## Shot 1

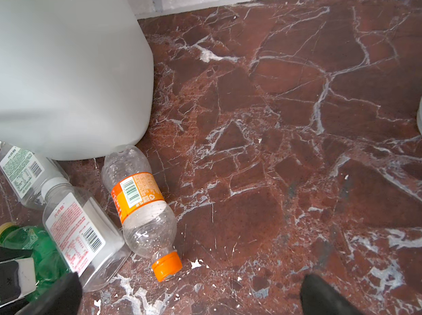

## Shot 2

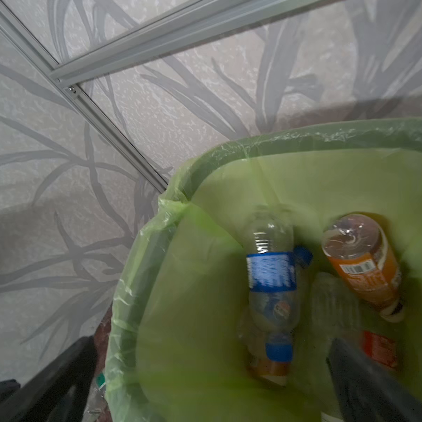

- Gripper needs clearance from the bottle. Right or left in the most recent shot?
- Left.
